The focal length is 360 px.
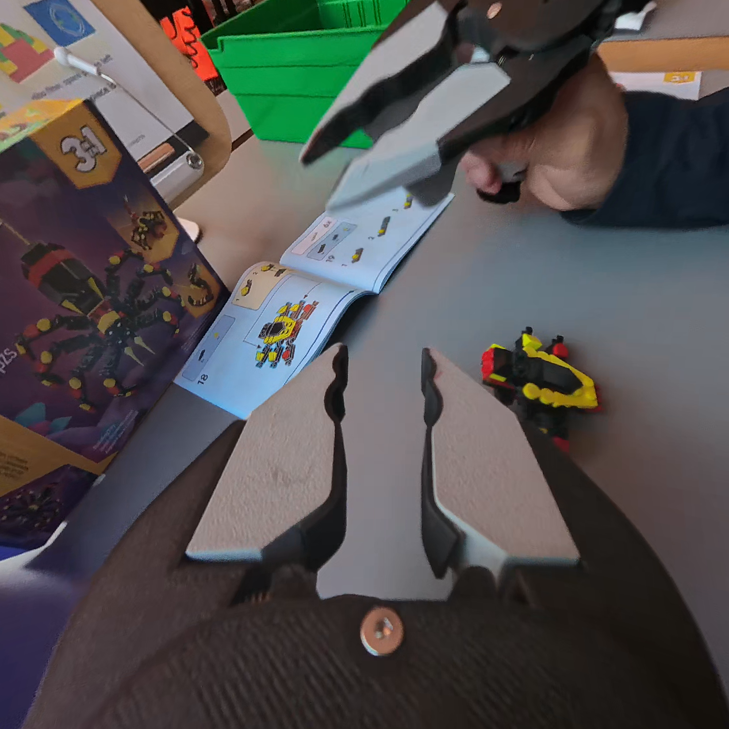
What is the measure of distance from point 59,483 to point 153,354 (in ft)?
0.290

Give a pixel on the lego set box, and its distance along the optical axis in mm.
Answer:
[77, 288], 202 mm

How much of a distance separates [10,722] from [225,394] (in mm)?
174

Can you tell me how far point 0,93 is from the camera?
0.245 metres

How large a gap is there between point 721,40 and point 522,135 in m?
0.340

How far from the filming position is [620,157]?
20.8 centimetres

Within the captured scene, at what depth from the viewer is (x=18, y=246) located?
0.179 m

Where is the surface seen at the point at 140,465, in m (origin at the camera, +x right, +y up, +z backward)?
(-0.139, -0.064, -0.229)

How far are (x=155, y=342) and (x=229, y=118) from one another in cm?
45.5

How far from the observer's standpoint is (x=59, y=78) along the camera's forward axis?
0.265 meters

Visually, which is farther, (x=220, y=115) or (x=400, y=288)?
(x=220, y=115)

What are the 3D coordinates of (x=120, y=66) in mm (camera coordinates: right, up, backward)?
(-178, 219, -289)

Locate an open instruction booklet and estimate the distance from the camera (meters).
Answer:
(311, 307), 0.249 meters

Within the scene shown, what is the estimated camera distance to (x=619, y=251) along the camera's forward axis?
243mm

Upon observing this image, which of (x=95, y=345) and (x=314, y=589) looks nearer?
(x=314, y=589)

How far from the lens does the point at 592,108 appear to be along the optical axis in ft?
0.606

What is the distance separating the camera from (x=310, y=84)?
37.8 cm

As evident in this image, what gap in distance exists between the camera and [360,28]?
1.015 feet

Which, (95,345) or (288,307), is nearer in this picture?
(95,345)
